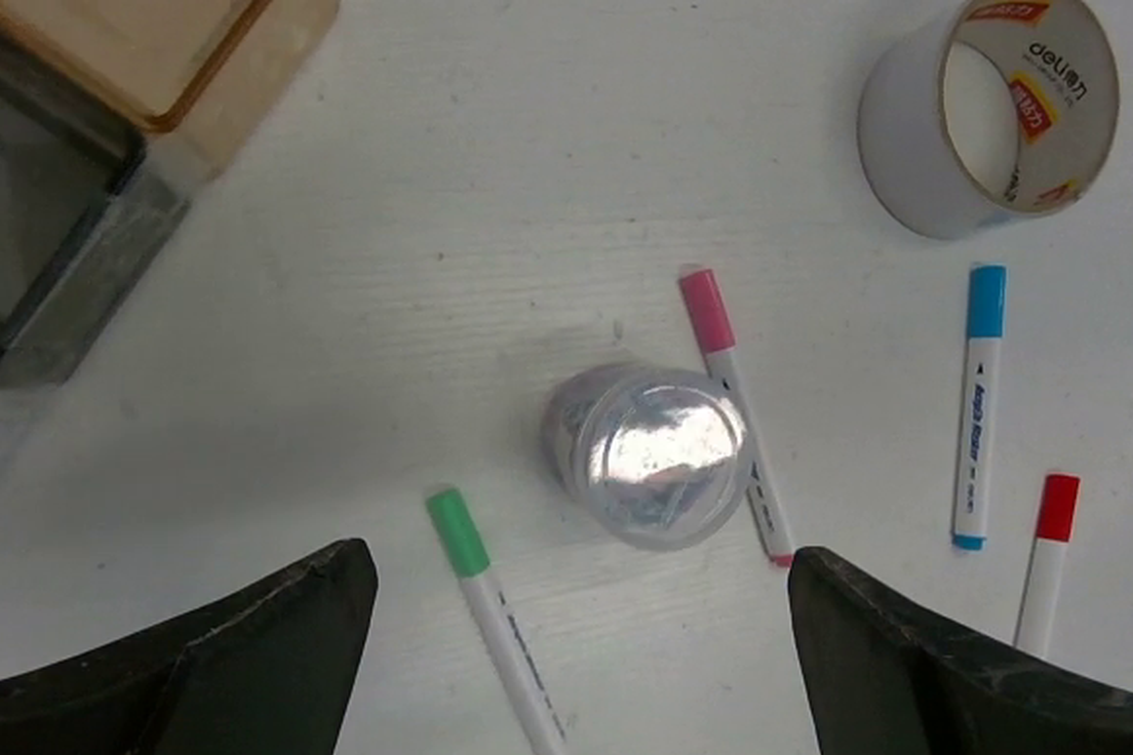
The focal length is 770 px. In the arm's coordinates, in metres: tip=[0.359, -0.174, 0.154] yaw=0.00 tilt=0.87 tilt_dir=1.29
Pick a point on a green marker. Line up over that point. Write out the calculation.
Green marker: at (449, 512)
Going straight down, the gripper lands at: (476, 498)
Offset right in the image ≈ -0.010 m
Offset up in the image ≈ -0.004 m
Image right, in the arm's axes = (cos(yaw), sin(yaw)) = (cos(0.00), sin(0.00)) = (1.000, 0.000)
Image up, in the arm's axes = (-sin(yaw), cos(yaw)) = (0.000, 1.000)
Move = offset right × image right + offset up × image up = -0.010 × (1.000, 0.000) + (-0.004) × (0.000, 1.000) = (-0.010, -0.004) m
New position = tip + move = (0.359, -0.174) + (-0.010, -0.004) = (0.349, -0.178) m
Length of the move = √((-0.010)² + (-0.004)²) = 0.011 m
Lined up to begin with (within 0.02 m)? 0.011 < 0.02, so yes
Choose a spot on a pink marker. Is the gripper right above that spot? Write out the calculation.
Pink marker: at (701, 291)
Going straight down, the gripper lands at: (476, 498)
Offset right in the image ≈ 0.082 m
Offset up in the image ≈ 0.077 m
Image right, in the arm's axes = (cos(yaw), sin(yaw)) = (cos(0.00), sin(0.00)) = (1.000, 0.000)
Image up, in the arm's axes = (-sin(yaw), cos(yaw)) = (0.000, 1.000)
Move = offset right × image right + offset up × image up = 0.082 × (1.000, 0.000) + 0.077 × (0.000, 1.000) = (0.082, 0.077) m
New position = tip + move = (0.359, -0.174) + (0.082, 0.077) = (0.441, -0.097) m
Length of the move = √(0.082² + 0.077²) = 0.112 m
Lined up (within 0.02 m)? 0.112 ≥ 0.02, so no
